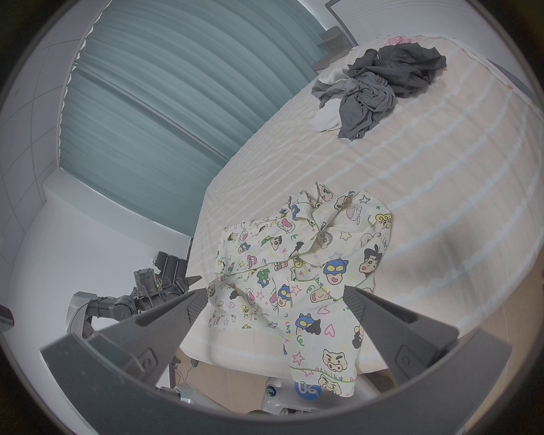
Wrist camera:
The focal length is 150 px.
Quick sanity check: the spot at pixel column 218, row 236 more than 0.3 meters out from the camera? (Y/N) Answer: Y
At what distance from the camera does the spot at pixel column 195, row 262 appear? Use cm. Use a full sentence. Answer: The camera sees the spot at pixel column 195, row 262 at a depth of 83 centimeters.
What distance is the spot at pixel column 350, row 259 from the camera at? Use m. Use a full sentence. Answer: The depth of the spot at pixel column 350, row 259 is 0.22 meters.
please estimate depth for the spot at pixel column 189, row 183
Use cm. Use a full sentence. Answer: The depth of the spot at pixel column 189, row 183 is 173 centimeters.
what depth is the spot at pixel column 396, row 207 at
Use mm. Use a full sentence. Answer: The distance between the lens and the spot at pixel column 396, row 207 is 223 millimeters.
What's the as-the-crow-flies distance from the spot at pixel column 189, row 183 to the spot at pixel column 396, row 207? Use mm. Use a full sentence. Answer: A straight line from the spot at pixel column 189, row 183 to the spot at pixel column 396, row 207 would be 2033 millimeters long.
